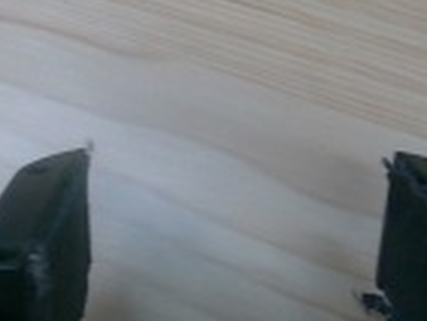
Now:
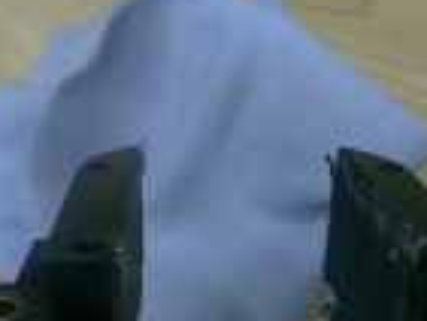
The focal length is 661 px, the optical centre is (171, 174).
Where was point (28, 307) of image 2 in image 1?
on the gripper
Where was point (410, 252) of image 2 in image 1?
on the gripper
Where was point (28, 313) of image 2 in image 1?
on the gripper
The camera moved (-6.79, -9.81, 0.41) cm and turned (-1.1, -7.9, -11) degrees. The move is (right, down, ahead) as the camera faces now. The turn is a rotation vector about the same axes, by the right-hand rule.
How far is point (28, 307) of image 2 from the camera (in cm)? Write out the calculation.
Match in image 1: it moves with the camera, so can't triangulate
Depth ≈ 7.1 cm
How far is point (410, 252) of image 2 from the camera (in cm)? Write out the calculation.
Match in image 1: it moves with the camera, so can't triangulate
Depth ≈ 7.4 cm
